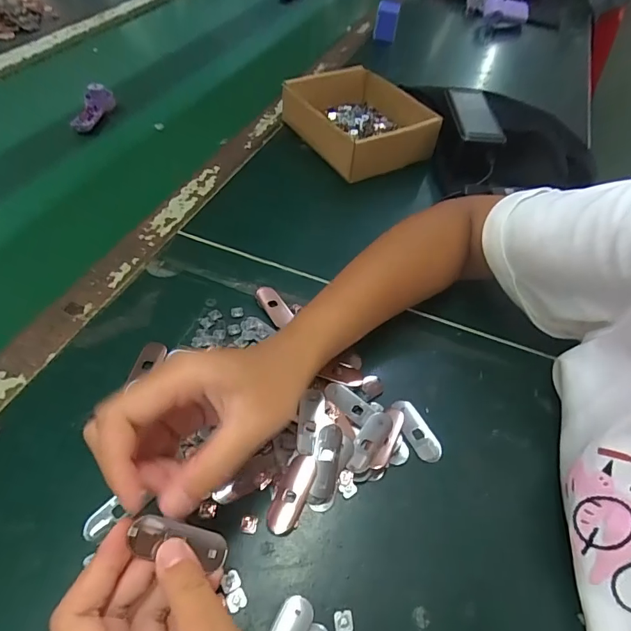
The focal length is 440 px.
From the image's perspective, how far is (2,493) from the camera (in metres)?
0.28

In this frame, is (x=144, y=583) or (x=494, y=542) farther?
(x=494, y=542)

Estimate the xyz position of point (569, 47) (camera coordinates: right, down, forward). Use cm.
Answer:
(59.9, -63.2, 104.4)

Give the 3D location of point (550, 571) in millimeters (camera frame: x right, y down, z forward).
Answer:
(141, 154, 266)

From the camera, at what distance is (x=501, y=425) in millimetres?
332

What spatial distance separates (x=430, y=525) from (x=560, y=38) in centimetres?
117.2

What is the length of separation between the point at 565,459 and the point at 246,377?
8.62 inches

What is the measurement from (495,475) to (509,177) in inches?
17.58

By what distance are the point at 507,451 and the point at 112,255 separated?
0.38 meters

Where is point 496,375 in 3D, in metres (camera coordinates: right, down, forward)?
(0.147, 0.049, 0.361)

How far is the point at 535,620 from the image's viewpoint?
25.3 cm

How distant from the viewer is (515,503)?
29.1cm

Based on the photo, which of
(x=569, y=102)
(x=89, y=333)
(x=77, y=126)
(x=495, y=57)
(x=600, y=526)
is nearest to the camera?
(x=600, y=526)

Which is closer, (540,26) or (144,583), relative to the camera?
(144,583)

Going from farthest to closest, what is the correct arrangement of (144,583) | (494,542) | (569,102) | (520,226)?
(569,102) > (520,226) > (494,542) > (144,583)

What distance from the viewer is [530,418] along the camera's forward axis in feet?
1.11

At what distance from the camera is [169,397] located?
0.698 ft

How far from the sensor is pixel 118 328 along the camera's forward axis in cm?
36.5

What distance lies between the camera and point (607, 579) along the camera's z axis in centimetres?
24.2

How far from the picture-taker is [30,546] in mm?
265

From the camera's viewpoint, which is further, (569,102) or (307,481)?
(569,102)

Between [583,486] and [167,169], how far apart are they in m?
0.57

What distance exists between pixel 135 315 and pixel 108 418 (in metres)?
0.19
